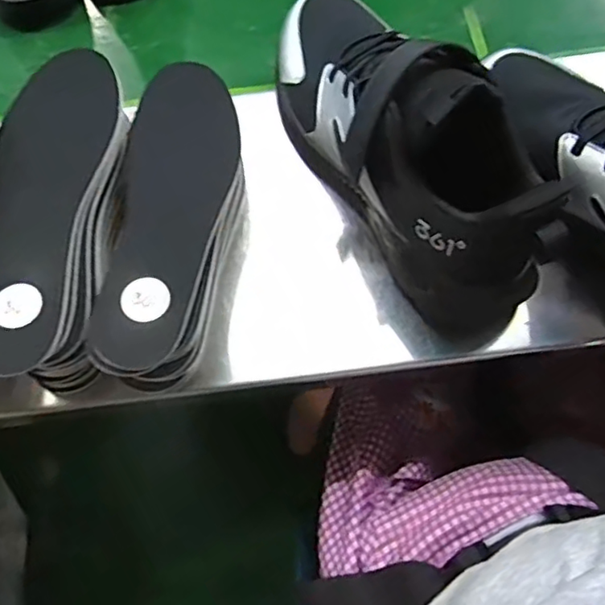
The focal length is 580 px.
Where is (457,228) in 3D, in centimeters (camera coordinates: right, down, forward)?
(8.6, -4.3, 32.9)

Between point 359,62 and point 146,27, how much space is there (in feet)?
0.804

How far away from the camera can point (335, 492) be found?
47.3 cm

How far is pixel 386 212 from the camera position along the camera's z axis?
1.248ft

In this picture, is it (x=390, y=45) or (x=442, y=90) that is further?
(x=390, y=45)

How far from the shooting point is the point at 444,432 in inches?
19.80

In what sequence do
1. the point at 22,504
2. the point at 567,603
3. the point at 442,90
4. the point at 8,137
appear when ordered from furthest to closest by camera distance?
the point at 22,504, the point at 8,137, the point at 442,90, the point at 567,603

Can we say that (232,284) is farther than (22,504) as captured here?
No

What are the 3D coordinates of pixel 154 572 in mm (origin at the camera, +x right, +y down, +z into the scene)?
(-257, 457, 1040)

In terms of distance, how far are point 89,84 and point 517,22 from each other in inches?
14.82

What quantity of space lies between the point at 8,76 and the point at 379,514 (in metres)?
0.488

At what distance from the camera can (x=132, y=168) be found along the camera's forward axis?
36.4cm

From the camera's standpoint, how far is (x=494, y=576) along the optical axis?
330mm

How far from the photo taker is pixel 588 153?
1.164 ft

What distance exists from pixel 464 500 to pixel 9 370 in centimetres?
30.2

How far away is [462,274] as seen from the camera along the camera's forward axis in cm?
35.7

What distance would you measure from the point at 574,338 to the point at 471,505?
0.203 metres

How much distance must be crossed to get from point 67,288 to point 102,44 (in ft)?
0.926

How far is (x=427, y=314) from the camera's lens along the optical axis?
401 mm

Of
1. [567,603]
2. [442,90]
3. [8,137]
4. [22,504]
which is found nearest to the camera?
[567,603]

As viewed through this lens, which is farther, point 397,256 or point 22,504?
point 22,504

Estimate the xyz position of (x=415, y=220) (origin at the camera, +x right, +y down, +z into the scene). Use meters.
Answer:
(0.067, -0.051, 0.349)

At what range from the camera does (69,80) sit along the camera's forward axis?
376 mm
